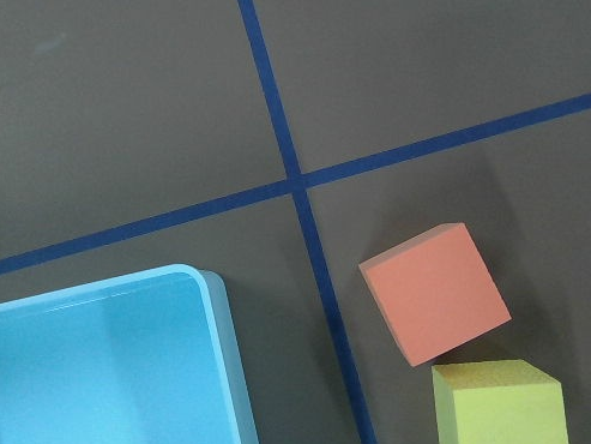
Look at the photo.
Q1. Please tell me the depth of point (x=259, y=377) as seen from the camera. In cm, please. Format: JSON
A1. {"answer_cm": 37.6}

Q2. point (x=181, y=382) further than 20 cm from cam
Format: JSON
A2. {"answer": true}

Q3. Which is nearer to the camera, would you say: point (x=36, y=133) or point (x=487, y=394)? Format: JSON
A3. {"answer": "point (x=487, y=394)"}

Q4. Tell me the distance from the viewpoint to point (x=517, y=142). In cm, please. Format: JSON
A4. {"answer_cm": 37.3}

Q5. How far do you reckon point (x=517, y=142) is from point (x=259, y=377) (cm)? Format: JSON
A5. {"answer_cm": 23.3}

Q6. camera to point (x=46, y=96) distance pls
In cm, please. Format: JSON
A6. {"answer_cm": 38.3}

Q7. Give the depth of point (x=562, y=196) relative to the camera. In cm, please. Format: JSON
A7. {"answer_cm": 37.2}

Q8. Point (x=36, y=133) to point (x=46, y=96), how far (cm)? Format: JSON
A8. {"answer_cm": 2.7}

